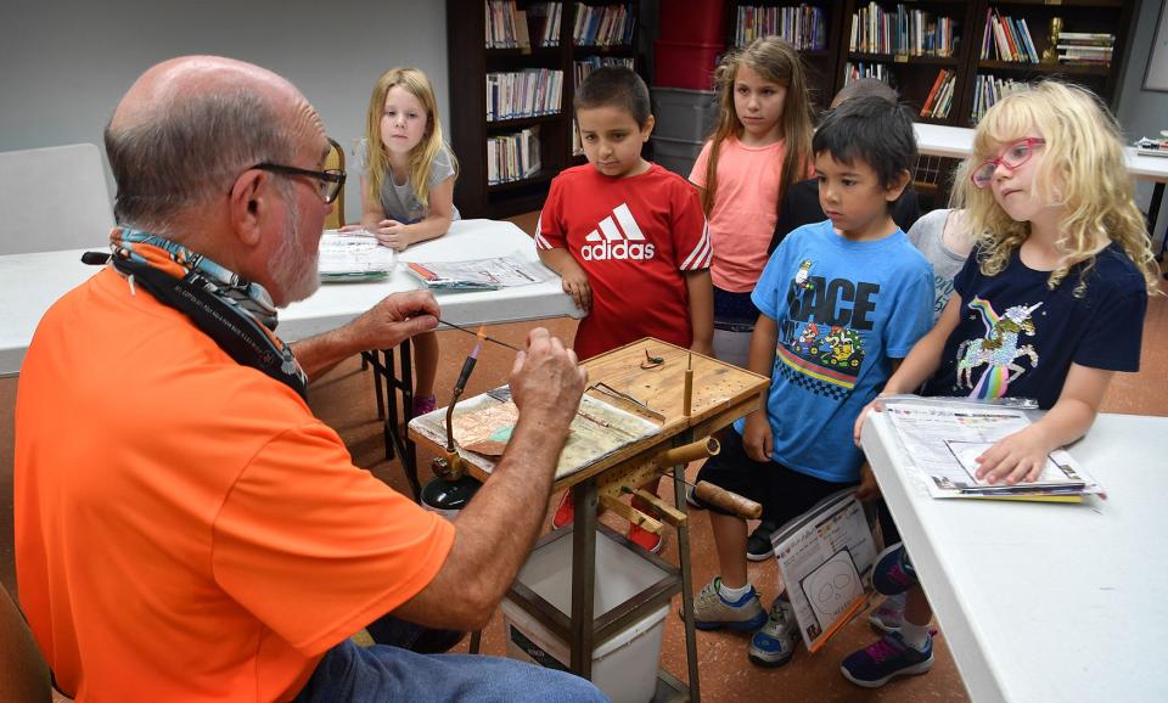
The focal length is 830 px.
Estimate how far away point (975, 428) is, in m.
1.30
